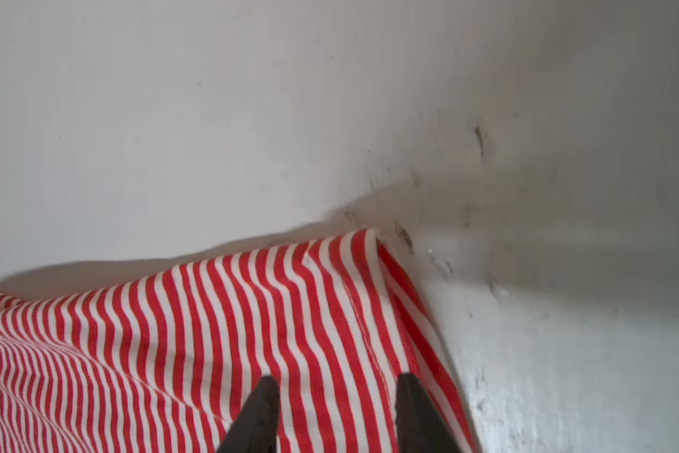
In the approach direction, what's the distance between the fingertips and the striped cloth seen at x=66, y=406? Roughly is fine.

about 7cm

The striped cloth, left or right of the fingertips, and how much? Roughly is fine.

15cm left

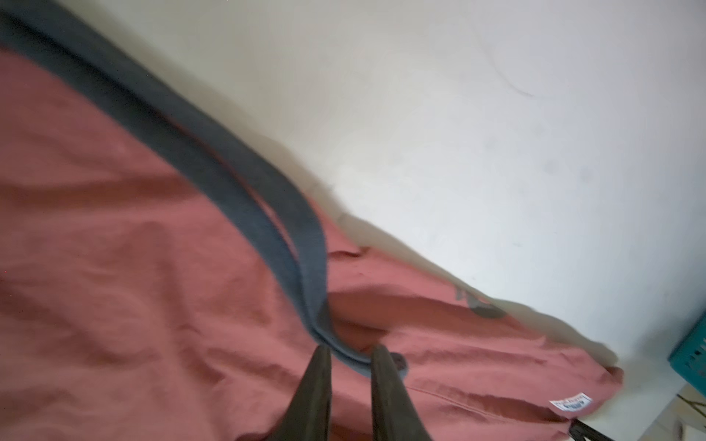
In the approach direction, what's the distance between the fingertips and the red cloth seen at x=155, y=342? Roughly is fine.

about 4cm

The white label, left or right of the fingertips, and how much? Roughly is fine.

29cm right

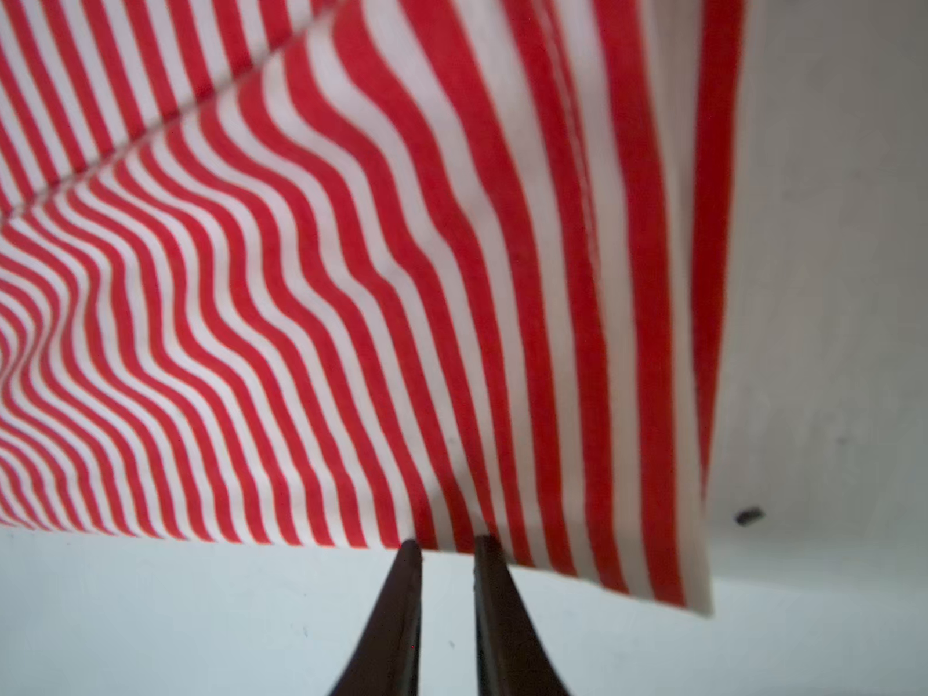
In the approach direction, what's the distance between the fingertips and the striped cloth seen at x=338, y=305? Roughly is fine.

about 2cm

